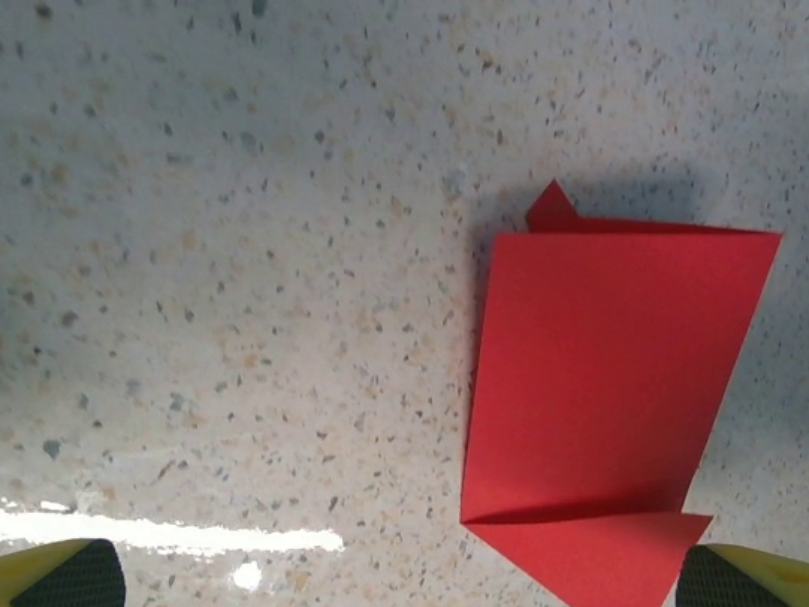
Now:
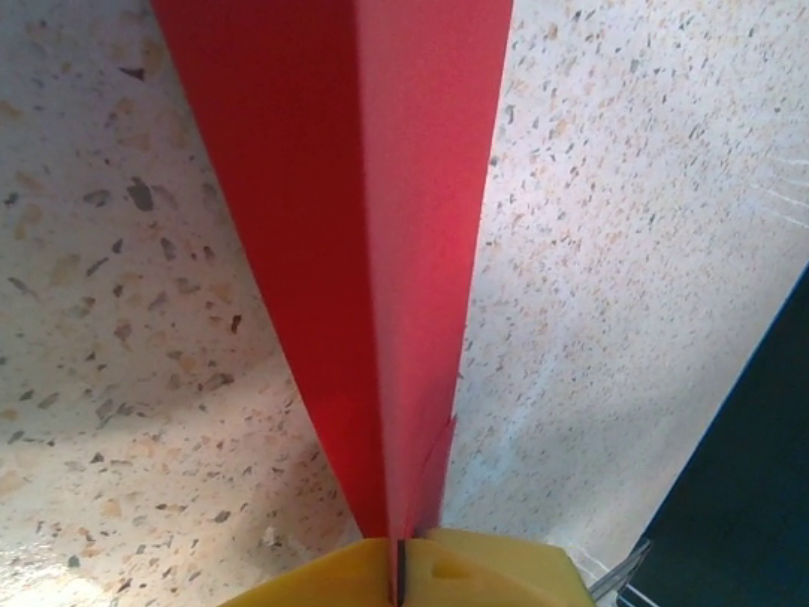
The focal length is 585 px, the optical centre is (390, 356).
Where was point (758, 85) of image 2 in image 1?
out of view
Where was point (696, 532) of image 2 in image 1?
out of view
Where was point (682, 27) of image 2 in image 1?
out of view
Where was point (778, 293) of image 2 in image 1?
out of view
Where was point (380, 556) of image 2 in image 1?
on the gripper
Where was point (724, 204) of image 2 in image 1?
out of view
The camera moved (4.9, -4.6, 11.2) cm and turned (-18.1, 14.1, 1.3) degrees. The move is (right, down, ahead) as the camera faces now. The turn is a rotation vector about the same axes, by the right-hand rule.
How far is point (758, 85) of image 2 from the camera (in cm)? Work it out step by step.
Same point in image 1: out of view, so can't triangulate
Estimated depth ~ 22.6 cm
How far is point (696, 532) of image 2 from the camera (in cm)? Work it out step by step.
Same point in image 1: out of view, so can't triangulate
Estimated depth ~ 62.4 cm
